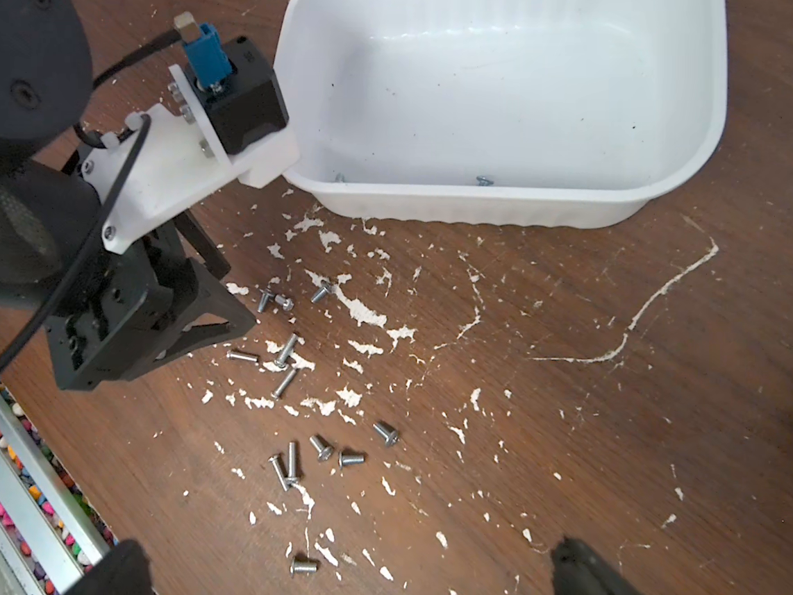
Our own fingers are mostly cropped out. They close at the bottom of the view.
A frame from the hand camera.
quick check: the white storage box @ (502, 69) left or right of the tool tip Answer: right
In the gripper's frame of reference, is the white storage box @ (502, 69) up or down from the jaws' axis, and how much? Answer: Up by 8.0 cm.
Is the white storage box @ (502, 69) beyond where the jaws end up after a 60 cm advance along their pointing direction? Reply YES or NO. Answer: NO.
